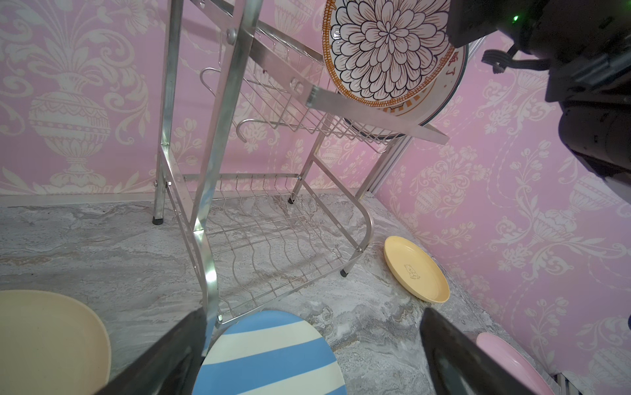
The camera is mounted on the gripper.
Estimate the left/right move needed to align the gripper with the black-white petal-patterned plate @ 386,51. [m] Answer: For the fingers to line up with the black-white petal-patterned plate @ 386,51, the hand should shift 0.111 metres to the right.
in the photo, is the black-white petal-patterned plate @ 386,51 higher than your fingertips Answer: Yes.
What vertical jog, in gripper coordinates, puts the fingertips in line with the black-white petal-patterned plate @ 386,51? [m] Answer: For the arm to point straight at the black-white petal-patterned plate @ 386,51, its up/down shift in the gripper frame is 0.116 metres up.
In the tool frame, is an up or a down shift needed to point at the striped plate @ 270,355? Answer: In the gripper's own frame, the vertical direction toward the striped plate @ 270,355 is down.
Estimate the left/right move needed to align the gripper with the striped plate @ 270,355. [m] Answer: For the fingers to line up with the striped plate @ 270,355, the hand should shift 0.058 metres to the left.
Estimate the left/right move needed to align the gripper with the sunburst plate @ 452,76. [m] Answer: For the fingers to line up with the sunburst plate @ 452,76, the hand should shift 0.199 metres to the right.
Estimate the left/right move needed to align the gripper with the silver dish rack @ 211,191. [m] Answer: For the fingers to line up with the silver dish rack @ 211,191, the hand should shift 0.095 metres to the left.
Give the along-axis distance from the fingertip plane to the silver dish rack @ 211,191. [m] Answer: The approach-axis offset between the TCP and the silver dish rack @ 211,191 is 0.131 metres.
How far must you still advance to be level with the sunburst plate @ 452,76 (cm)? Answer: The approach-axis offset between the TCP and the sunburst plate @ 452,76 is 27.9 centimetres.
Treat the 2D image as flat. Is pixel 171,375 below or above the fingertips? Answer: Pixel 171,375 appears below the fingertips in the 2D image.
